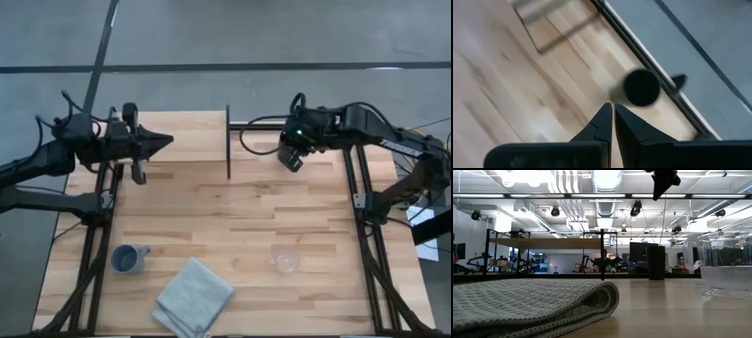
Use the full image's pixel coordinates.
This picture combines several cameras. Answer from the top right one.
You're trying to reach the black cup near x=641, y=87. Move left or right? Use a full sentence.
The lateral correction needed for the black cup near x=641, y=87 is to the right.
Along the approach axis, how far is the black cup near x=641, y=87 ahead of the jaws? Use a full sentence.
The approach-axis offset between the TCP and the black cup near x=641, y=87 is 20.6 centimetres.
